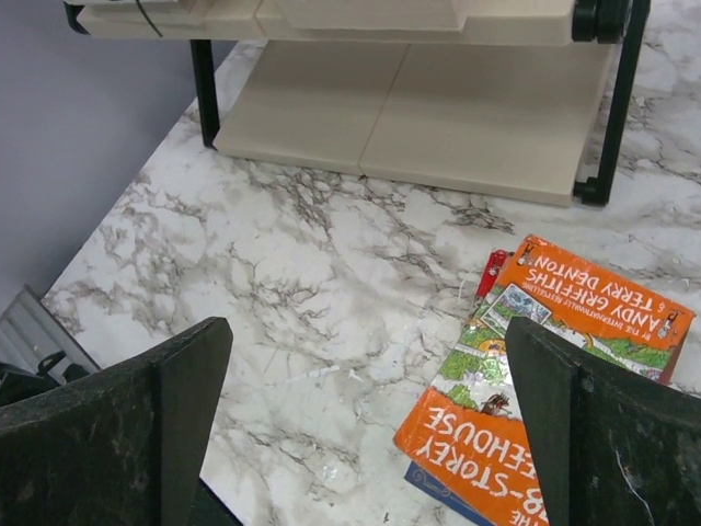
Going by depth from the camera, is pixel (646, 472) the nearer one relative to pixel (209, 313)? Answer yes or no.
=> Yes.
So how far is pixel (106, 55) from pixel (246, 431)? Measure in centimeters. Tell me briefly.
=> The segment joining pixel (106, 55) and pixel (246, 431) has a length of 55 cm.
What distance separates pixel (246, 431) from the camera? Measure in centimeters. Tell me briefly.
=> Pixel (246, 431) lies at roughly 50 cm from the camera.
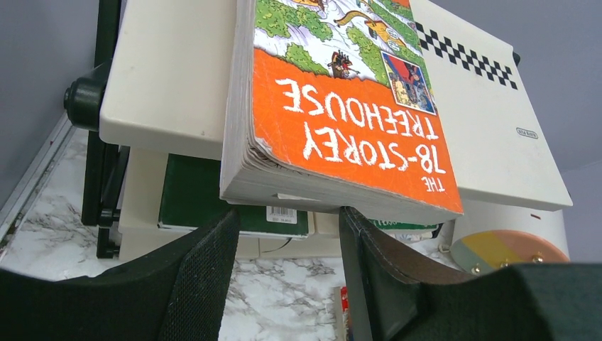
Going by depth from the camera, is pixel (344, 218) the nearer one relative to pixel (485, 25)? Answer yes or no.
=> Yes.
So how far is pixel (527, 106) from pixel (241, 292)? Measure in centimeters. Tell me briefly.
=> The segment joining pixel (527, 106) and pixel (241, 292) has a length of 53 cm.
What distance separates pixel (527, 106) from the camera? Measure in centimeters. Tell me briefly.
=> Pixel (527, 106) lies at roughly 40 cm from the camera.
